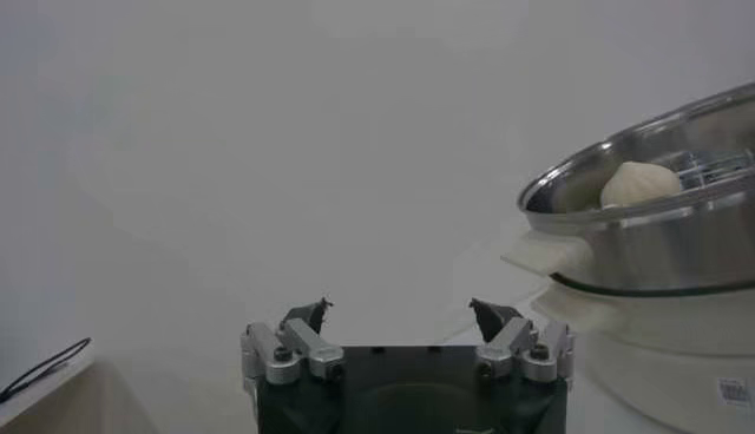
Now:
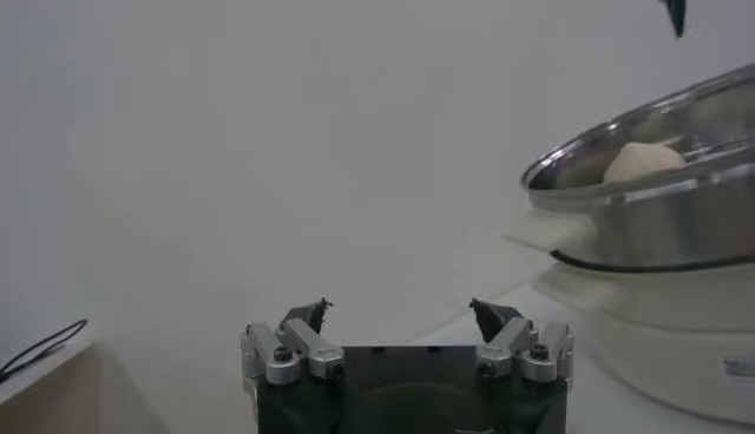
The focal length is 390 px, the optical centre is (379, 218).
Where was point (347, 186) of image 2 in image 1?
[347, 203]
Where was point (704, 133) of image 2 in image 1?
[699, 151]
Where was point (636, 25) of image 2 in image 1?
[631, 41]
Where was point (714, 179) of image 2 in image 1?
[709, 207]
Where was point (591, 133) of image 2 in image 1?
[587, 153]
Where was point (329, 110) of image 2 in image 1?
[329, 128]
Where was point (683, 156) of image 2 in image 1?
[678, 174]
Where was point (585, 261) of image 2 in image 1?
[583, 283]
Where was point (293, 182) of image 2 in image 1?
[293, 199]
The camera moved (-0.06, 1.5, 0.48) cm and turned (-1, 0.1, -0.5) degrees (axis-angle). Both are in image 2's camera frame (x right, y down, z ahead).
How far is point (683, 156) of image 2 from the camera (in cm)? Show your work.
In image 1: (678, 174)
Lens distortion: small
Without the rotation = (678, 174) rotated by (1, -0.1, 0.5) degrees = (678, 170)
Shift in y = 170 - 156 = 14 px
Pixels from centre = 170 - 218 = -48 px
Depth = (focal length * move down - pixels from centre * move ahead) / shift = (390 * 1.5 - (-48) * 0.48) / 14 = (585 - (-23.04)) / 14 = 608.04 / 14 = 43.4 cm
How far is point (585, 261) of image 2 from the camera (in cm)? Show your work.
In image 1: (583, 283)
Lens distortion: small
Without the rotation = (583, 283) rotated by (1, -0.1, 0.5) degrees = (581, 278)
Shift in y = 278 - 261 = 17 px
Pixels from centre = 278 - 218 = 60 px
Depth = (focal length * move down - pixels from centre * move ahead) / shift = (390 * 1.5 - 60 * 0.48) / 17 = (585 - 28.8) / 17 = 556.2 / 17 = 32.7 cm
